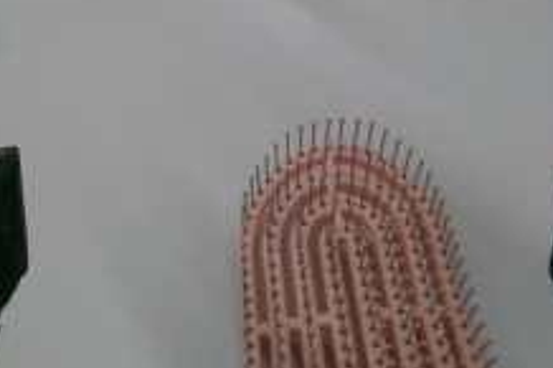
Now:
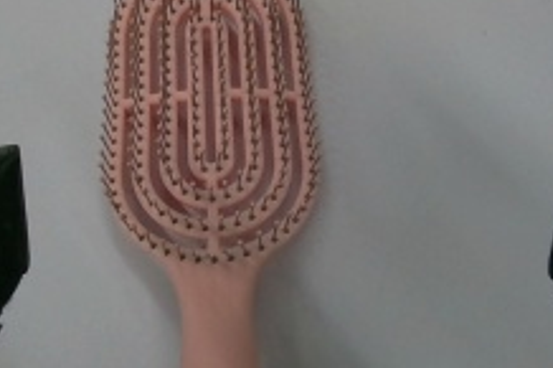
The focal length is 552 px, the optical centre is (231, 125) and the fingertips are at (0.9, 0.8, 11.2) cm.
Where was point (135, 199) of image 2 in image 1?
out of view
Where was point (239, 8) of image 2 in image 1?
[374, 216]
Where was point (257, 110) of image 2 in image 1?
[411, 333]
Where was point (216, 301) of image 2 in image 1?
out of view
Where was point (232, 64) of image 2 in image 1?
[375, 280]
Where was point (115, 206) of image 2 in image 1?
out of view
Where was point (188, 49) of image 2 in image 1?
[325, 264]
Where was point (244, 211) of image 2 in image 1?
out of view
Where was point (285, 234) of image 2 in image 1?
out of view
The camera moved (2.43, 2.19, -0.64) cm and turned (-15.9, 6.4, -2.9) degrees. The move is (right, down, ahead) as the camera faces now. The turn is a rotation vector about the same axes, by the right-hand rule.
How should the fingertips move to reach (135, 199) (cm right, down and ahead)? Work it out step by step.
Same point in image 1: out of view, so can't triangulate
Depth by eye ≈ 17.9 cm
Right of the camera = (x − centre x) × depth / focal length = (135 − 231) × 17.9 / 552 = -3.1 cm
Down from the camera = (y − centre y) × depth / focal length = (199 − 125) × 17.9 / 552 = 2.4 cm
From the fingertips = (right, down, depth) − fingertips = (-3.1, 2.4, 17.9) − (0.9, 0.8, 11.2) = (-4.0, 1.6, 6.7) cm
If I closed now, would that point be between the fingertips? no
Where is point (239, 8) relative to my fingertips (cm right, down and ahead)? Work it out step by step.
Same point in image 1: (374, 216)
Lens distortion: small
Without the rotation = (374, 216) rotated by (15.9, -6.4, 2.9) degrees = (308, 67)
Disparity in x = 308 − 239 = 69 px
Pixels from centre = 308 − 231 = 77 px
Depth = (focal length × move right − pixels from centre × move ahead) / disparity = (552 × 2.43 − 77 × (-0.64)) / 69 = (1341.36 − (-49.28)) / 69 = 1390.64 / 69 = 20.2 cm
Right of the camera = (x − centre x) × depth / focal length = (239 − 231) × 20.2 / 552 = 0.3 cm
Down from the camera = (y − centre y) × depth / focal length = (8 − 125) × 20.2 / 552 = -4.3 cm
From the fingertips = (right, down, depth) − fingertips = (0.3, -4.3, 20.2) − (0.9, 0.8, 11.2) = (-0.6, -5.1, 9.0) cm
If I closed now, would that point be between the fingertips? no
